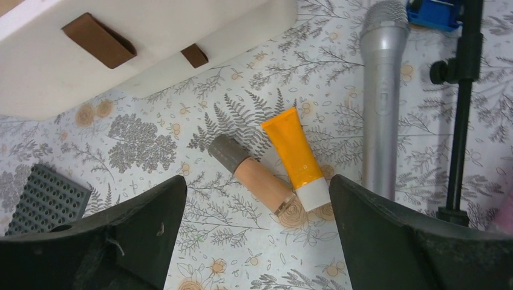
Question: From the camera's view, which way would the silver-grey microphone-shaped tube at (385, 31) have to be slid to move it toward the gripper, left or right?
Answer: Left

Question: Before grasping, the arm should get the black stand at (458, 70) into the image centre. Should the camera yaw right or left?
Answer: Right

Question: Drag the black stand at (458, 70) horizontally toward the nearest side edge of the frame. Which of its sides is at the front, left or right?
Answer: Right

